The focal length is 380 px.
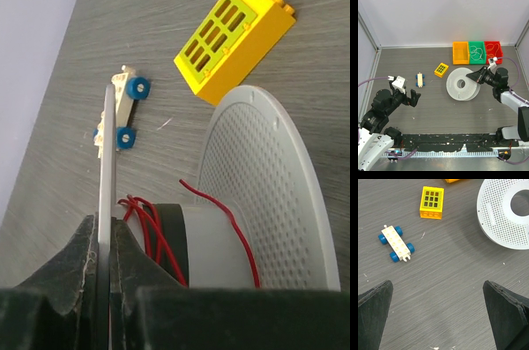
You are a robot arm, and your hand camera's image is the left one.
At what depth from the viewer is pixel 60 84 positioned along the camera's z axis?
0.701m

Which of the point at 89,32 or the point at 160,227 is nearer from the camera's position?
the point at 160,227

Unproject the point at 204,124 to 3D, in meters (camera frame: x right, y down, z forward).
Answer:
(0.027, -0.049, 0.385)

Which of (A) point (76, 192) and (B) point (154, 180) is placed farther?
(A) point (76, 192)

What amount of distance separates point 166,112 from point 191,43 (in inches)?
3.32

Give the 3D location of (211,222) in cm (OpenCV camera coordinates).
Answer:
(1.6, 2.2, 18.5)

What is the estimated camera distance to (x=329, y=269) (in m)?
0.116

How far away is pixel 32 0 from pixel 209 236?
777mm

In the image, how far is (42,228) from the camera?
60.4 centimetres

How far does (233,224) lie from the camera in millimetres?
182

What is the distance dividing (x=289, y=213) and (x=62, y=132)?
0.556 m

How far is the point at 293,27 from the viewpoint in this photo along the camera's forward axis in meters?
0.337

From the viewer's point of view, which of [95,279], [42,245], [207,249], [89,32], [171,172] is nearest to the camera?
[95,279]

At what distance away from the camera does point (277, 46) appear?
34.4 cm

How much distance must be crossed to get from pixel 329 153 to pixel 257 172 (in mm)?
139

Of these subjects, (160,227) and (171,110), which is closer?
(160,227)

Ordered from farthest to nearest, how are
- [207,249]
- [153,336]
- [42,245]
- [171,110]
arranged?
[42,245], [171,110], [207,249], [153,336]

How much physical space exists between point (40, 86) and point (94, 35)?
0.247 m

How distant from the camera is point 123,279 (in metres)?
0.083

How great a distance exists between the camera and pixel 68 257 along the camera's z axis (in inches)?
3.71

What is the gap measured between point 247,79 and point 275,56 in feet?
0.100

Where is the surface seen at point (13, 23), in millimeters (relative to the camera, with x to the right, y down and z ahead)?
(-336, -318, 755)

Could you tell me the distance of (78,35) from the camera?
697 millimetres
